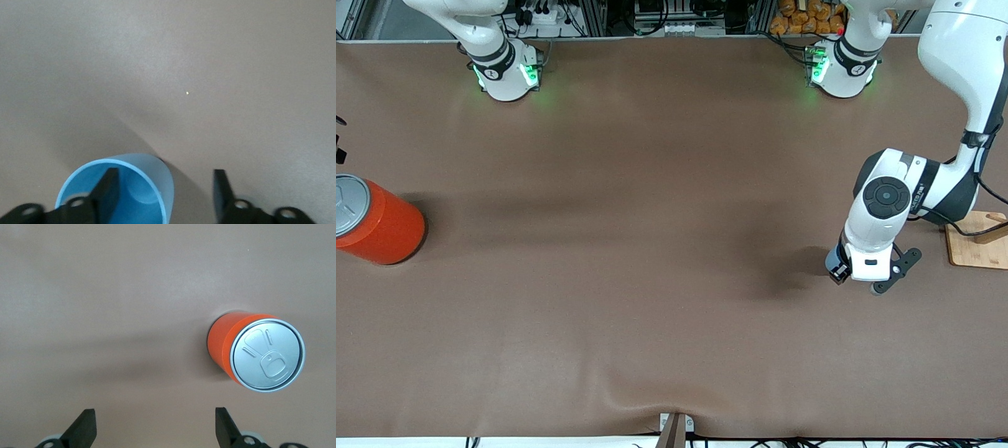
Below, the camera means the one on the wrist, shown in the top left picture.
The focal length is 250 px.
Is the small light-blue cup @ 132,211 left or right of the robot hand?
Left, as far as I can tell.
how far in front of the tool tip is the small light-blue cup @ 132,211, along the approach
Estimated 8 cm.
